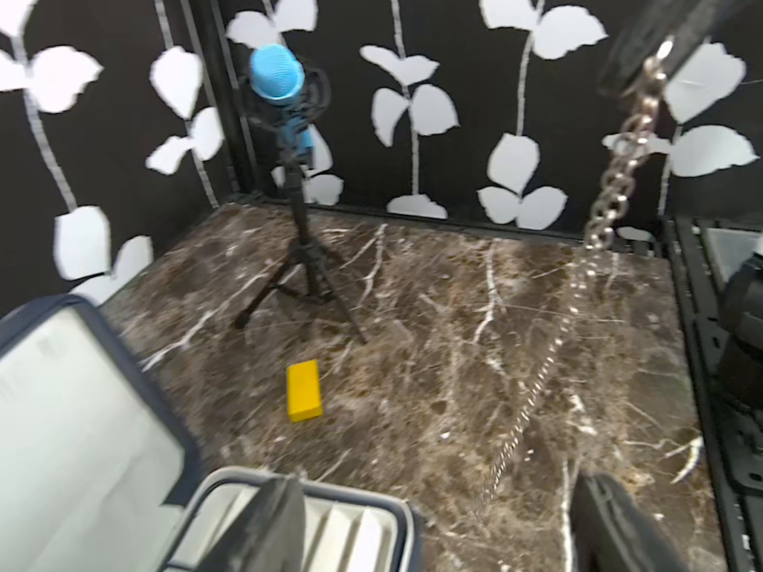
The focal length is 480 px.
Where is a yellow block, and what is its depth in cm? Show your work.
Location: (304, 384)
Endpoints: (299, 363), (306, 419)
Apparent span = sqrt((306 - 299)**2 + (419 - 363)**2) = 56 px
Actual span ~ 5.8 cm
Distance from the camera = focal length * actual span / apparent span = 480 * 5.8 / 56 = 49.7 cm
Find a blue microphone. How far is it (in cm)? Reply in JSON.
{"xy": [275, 70], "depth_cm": 46.9}
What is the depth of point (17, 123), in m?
0.525
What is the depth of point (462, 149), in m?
0.774
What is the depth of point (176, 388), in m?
0.507
